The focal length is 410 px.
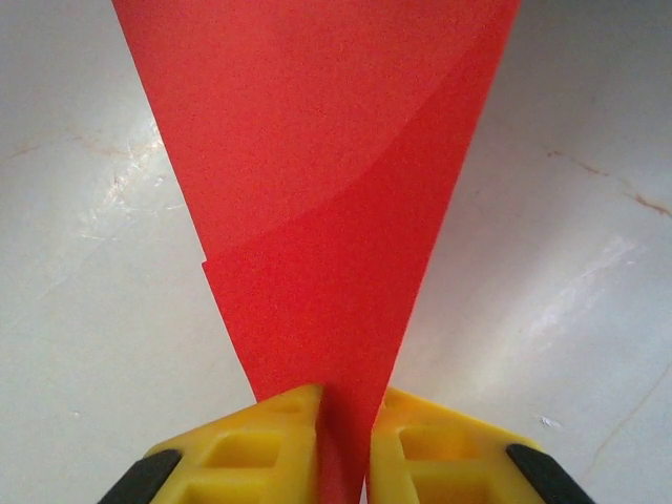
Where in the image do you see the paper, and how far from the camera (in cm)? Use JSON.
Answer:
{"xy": [315, 179], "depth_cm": 10.2}

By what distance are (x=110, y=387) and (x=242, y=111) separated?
84 millimetres

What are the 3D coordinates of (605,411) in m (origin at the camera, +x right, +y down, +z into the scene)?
(0.068, 0.041, 0.104)

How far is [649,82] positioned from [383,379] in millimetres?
97

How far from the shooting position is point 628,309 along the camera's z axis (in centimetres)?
10.3

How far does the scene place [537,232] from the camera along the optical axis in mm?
104

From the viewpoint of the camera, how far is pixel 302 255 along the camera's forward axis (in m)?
0.10

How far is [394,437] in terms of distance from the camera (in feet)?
0.22

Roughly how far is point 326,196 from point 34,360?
95 mm

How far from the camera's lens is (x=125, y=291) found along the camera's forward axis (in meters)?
0.11

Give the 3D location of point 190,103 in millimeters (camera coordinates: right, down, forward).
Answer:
(-38, -38, 106)

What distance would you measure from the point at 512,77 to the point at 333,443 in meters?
0.10

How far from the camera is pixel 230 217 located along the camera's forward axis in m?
0.11

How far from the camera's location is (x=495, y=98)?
103 mm

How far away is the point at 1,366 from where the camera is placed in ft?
0.38
